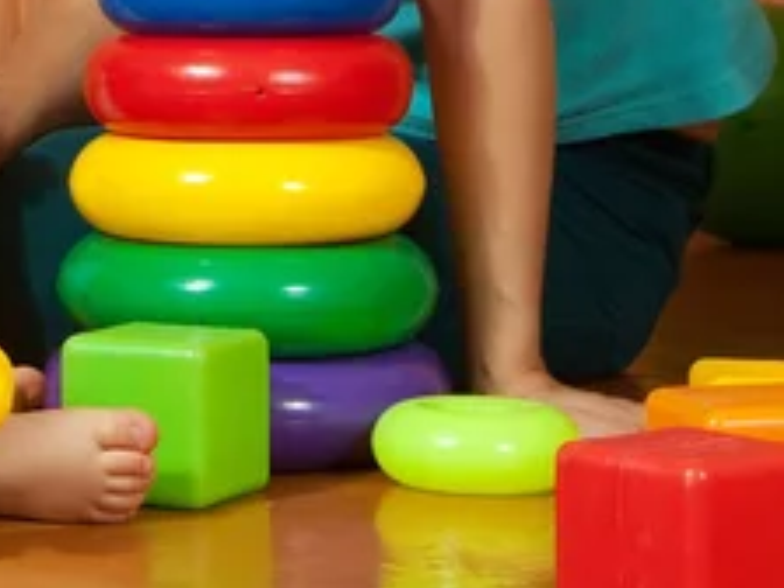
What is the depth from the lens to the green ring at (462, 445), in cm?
235.9
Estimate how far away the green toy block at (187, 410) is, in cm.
232.7
